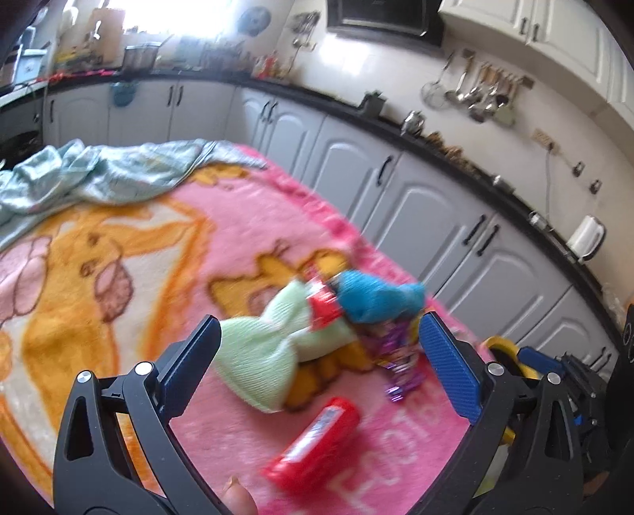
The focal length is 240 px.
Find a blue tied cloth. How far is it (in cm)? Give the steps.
Position in the image: (368, 299)
Edge pixels: (379, 322), (381, 279)
Apparent span = sqrt((381 - 379)^2 + (322 - 279)^2) = 43 px
Real span ≈ 4.5 cm
Distance = focal length * real span / apparent span = 240 * 4.5 / 43 = 25.1 cm
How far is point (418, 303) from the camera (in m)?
0.269
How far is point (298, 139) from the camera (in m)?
1.096
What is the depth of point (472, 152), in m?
1.030
